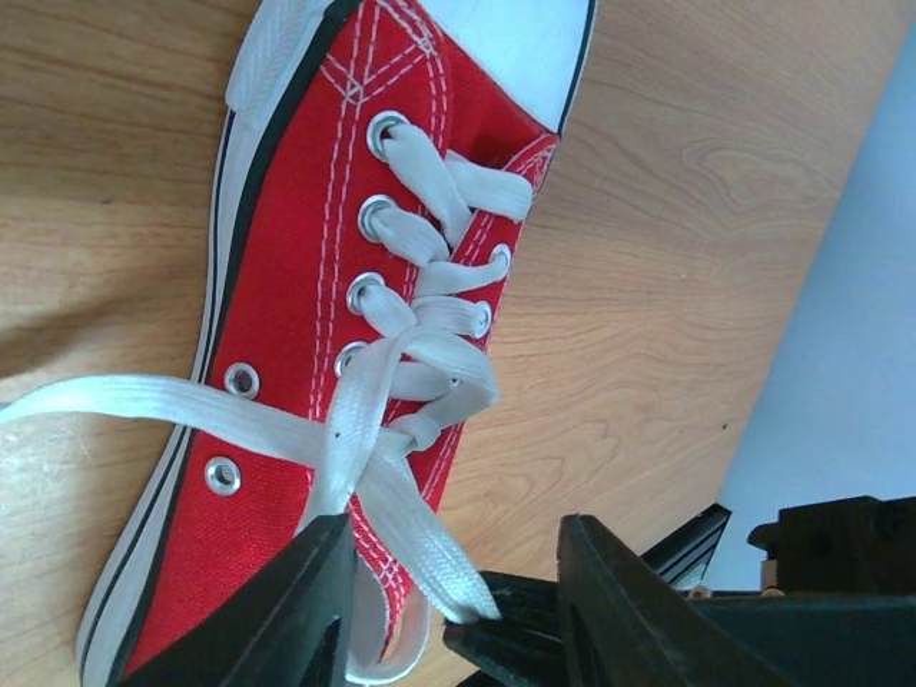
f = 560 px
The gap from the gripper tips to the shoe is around 0.080 metres.
